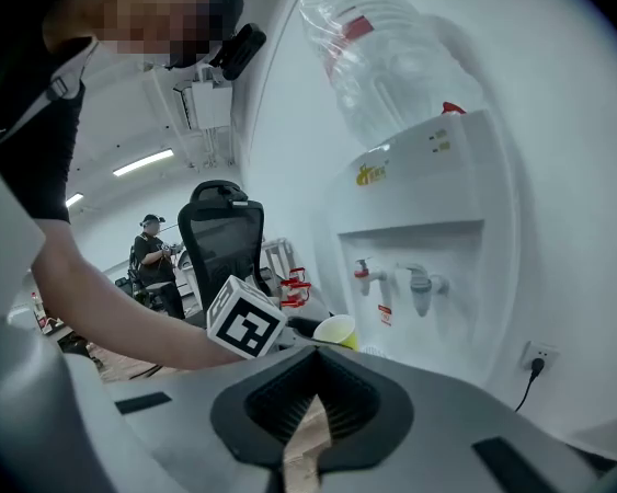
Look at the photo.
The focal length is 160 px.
- Quick one: depth of the cup located at (336, 331)? I need it in m. Number only.
= 0.258
- Which object has the greater depth, pixel (284, 213) or pixel (343, 148)?
= pixel (284, 213)
- Give me the direct distance from pixel (259, 213) to the cup located at (336, 331). I need it in m. Number only.
= 0.747
- Depth reading at pixel (312, 164)? I need it in m. Number only.
= 0.835
- Find the depth of pixel (247, 334). I need it in m. Number only.
= 0.151
- Find the depth of pixel (341, 251). I need it in m. Number only.
= 0.327
- distance from camera to pixel (446, 327)? I need it in m. Number only.
= 0.168
- Range to pixel (259, 213)? I need it in m. Number only.
= 0.858
